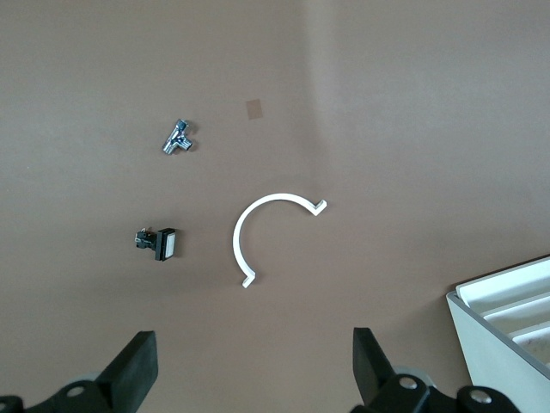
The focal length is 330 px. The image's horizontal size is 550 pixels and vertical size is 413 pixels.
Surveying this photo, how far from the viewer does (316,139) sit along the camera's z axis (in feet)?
1.802

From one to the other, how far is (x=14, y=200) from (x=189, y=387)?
453 millimetres

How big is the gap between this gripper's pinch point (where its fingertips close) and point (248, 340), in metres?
0.472

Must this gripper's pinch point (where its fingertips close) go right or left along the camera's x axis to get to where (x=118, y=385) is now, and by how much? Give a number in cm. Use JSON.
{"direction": "left", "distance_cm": 4.5}

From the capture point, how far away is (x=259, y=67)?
0.533 m

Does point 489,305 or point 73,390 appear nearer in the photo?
point 73,390

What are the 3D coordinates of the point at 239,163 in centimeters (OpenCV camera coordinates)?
(-6.4, -7.7, 55.6)

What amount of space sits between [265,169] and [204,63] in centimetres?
19.4

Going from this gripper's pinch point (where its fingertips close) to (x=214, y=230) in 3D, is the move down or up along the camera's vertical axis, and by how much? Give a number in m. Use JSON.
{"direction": "up", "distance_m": 0.028}

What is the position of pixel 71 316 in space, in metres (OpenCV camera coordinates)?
(-0.372, 0.191, 0.596)

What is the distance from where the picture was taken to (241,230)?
1.876ft

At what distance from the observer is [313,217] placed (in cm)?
56.8

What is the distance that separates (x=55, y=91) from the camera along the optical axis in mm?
539

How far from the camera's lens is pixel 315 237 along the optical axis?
574 millimetres

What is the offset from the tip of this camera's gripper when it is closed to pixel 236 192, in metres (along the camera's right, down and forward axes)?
(-0.059, -0.092, 0.399)

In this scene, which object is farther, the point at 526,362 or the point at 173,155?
the point at 173,155

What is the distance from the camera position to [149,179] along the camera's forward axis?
22.07 inches

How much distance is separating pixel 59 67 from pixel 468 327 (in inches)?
30.69

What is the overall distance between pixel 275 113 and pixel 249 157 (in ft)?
0.272

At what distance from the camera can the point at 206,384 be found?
0.614 m

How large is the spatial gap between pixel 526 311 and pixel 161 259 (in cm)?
57.5

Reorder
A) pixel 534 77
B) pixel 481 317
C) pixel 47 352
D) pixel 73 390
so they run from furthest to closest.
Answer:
pixel 47 352
pixel 534 77
pixel 481 317
pixel 73 390

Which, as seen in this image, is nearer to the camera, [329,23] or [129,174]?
[329,23]

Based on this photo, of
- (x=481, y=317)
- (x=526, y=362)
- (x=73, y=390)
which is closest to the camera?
(x=73, y=390)

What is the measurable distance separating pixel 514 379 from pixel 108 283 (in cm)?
63.8

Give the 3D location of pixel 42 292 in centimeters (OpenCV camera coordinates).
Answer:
(-42.0, 14.6, 59.0)

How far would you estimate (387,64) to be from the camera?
531mm
